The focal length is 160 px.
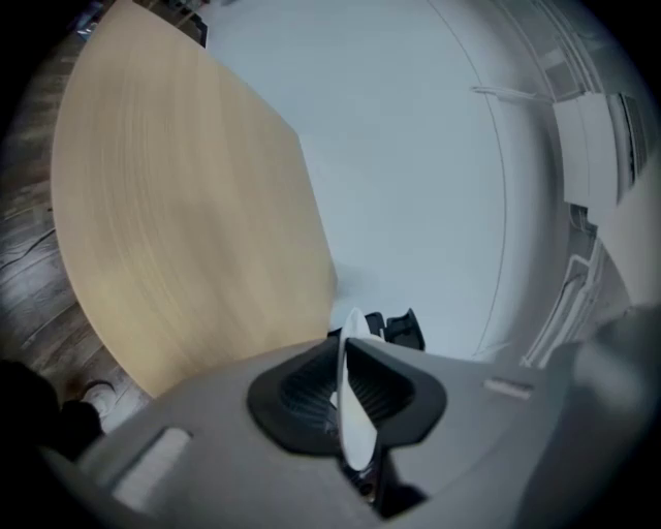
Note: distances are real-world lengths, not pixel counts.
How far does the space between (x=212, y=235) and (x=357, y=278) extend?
0.981 metres

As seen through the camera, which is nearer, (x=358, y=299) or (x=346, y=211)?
(x=346, y=211)

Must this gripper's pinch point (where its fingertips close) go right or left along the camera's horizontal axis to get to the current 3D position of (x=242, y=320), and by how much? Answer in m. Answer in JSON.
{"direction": "left", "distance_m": 0.172}

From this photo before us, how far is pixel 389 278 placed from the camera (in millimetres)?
1089

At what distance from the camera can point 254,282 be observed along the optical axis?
0.991ft

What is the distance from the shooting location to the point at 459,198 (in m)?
0.823

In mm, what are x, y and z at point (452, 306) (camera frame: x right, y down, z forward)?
(1055, 383, 1157)

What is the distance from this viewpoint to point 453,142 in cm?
68.2

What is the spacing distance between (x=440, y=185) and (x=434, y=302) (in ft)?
2.955

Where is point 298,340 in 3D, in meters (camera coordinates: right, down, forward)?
(-0.101, 0.226, 0.422)

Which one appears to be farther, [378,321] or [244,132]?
[378,321]

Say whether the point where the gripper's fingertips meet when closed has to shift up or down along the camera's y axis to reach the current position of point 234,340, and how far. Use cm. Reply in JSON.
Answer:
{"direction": "down", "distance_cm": 7.6}

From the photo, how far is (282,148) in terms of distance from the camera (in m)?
0.527

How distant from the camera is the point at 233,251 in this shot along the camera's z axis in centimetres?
26.0

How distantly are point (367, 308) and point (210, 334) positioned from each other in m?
1.158

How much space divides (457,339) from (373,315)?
1.223m

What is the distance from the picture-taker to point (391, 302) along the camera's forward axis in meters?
1.175

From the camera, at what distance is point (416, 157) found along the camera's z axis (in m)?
0.759

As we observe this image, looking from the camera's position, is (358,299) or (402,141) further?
(358,299)

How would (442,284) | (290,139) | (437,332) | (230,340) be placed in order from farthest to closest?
(437,332) > (442,284) > (290,139) > (230,340)

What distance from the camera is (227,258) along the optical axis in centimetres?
24.3

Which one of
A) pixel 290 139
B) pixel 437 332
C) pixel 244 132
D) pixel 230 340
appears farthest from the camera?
pixel 437 332

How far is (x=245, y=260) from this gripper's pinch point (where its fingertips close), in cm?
26.1

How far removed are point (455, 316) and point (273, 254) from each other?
162.9 cm

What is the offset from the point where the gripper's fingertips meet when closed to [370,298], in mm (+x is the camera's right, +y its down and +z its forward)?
(276, 217, 1062)

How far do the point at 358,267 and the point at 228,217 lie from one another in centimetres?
90.3

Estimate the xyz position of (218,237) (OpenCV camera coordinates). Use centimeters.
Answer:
(-19.6, -4.4, 22.8)
